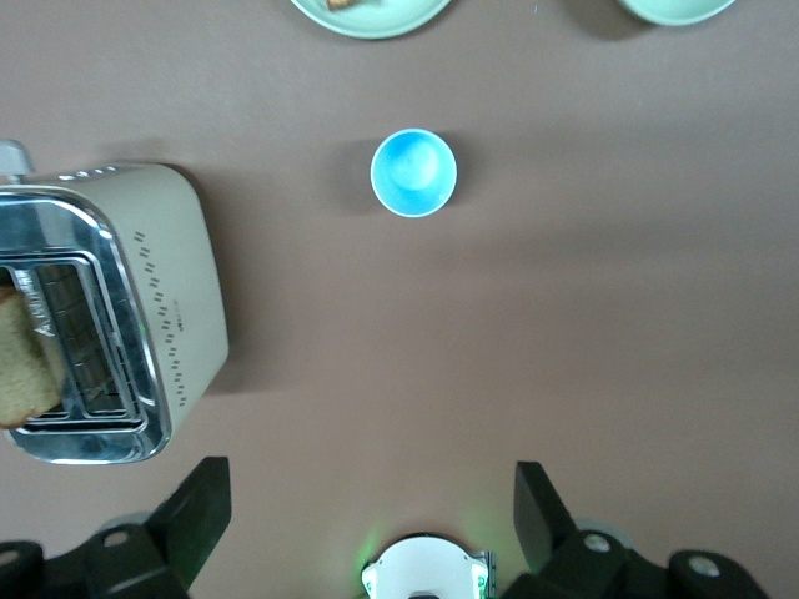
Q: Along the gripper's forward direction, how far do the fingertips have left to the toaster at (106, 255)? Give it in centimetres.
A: About 20.5 centimetres.
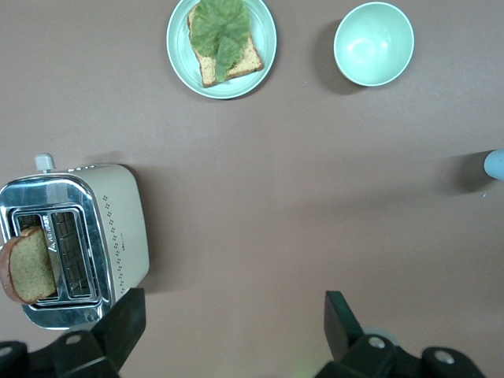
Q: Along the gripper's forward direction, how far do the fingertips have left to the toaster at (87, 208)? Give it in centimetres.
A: About 28.4 centimetres.
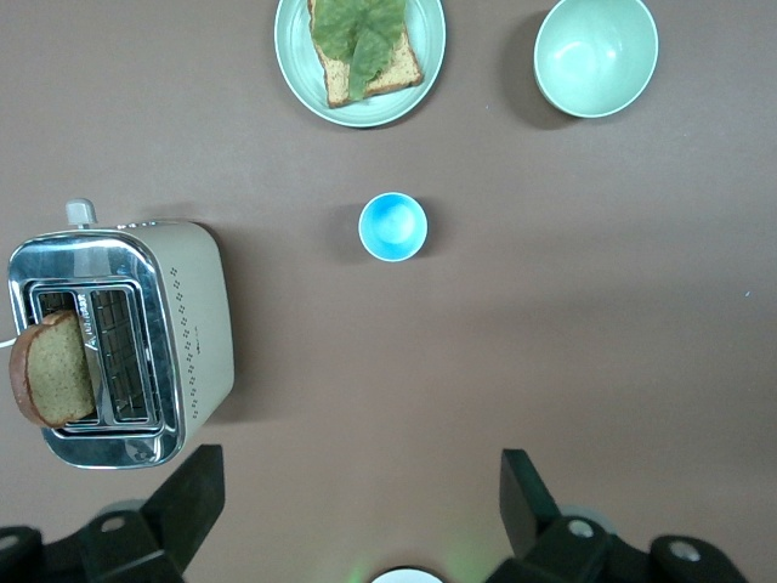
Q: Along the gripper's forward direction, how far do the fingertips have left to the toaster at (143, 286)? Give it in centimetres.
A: About 28.8 centimetres.
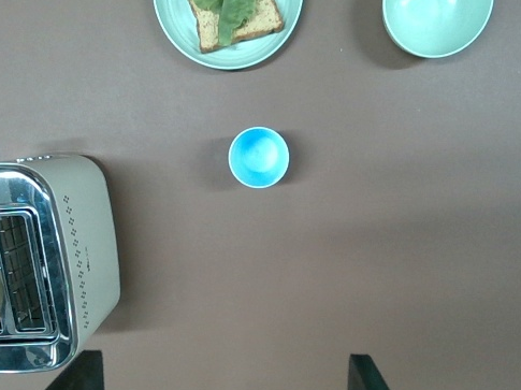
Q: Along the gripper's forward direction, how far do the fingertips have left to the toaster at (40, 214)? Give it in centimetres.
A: About 29.2 centimetres.
